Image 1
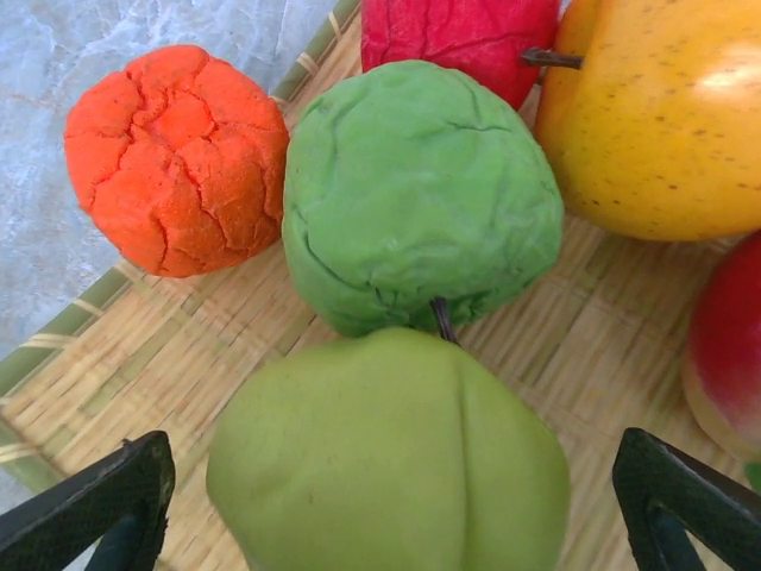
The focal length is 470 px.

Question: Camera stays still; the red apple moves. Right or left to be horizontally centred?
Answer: Left.

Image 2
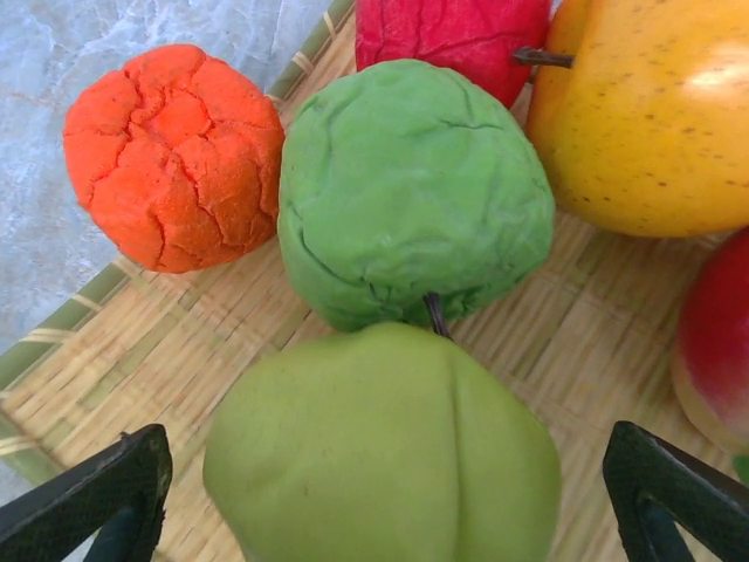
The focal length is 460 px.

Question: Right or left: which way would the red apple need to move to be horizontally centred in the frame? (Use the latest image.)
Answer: Left.

